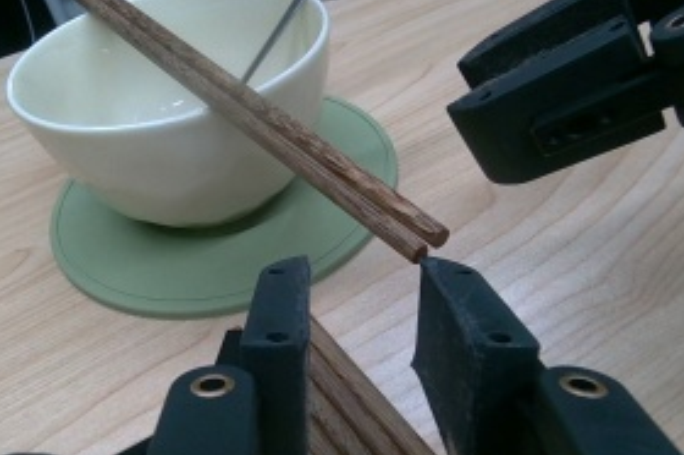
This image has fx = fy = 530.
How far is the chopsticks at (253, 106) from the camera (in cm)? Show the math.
Physical span ≈ 1.1 cm
Edges: (237, 128), (262, 95)
Span in pixels = √((262 − 237)² + (128 − 95)²) = 41 px
Depth = focal length × physical span ÷ span in pixels = 530 × 1.1 ÷ 41 = 14.2 cm
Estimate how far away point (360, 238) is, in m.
0.21
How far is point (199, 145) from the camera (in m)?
0.17
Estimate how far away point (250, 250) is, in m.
0.21
